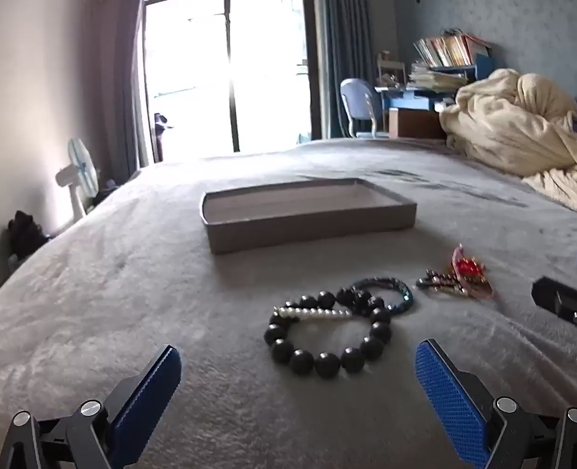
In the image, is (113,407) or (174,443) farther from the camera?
(174,443)

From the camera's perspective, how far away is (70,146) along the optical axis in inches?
53.29

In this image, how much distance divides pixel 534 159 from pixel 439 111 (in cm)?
72.6

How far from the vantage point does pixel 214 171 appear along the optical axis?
88.2 cm

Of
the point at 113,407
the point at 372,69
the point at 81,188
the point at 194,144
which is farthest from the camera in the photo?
the point at 194,144

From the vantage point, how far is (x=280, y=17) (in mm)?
2374

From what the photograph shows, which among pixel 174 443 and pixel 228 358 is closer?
pixel 174 443

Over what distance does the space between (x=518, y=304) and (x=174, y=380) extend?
0.29m

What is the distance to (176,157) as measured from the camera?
2979 mm

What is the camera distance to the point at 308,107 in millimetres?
2692

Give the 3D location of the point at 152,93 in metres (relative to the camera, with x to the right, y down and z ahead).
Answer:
(-1.424, -1.513, 2.547)

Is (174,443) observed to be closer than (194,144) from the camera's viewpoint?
Yes

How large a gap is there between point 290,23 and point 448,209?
2903mm

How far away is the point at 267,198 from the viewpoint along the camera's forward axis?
1.707 ft

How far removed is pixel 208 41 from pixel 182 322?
318.3cm

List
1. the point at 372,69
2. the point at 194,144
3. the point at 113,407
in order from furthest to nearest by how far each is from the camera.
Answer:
the point at 194,144 > the point at 372,69 > the point at 113,407

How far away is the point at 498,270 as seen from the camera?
265 mm

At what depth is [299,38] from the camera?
2462mm

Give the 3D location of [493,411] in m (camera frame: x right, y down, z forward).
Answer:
(0.057, 0.048, 0.054)

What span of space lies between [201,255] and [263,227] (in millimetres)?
82

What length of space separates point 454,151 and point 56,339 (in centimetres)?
151.6

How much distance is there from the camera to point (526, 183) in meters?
0.78

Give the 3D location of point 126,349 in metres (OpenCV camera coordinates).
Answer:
(-0.118, 0.079, 0.174)
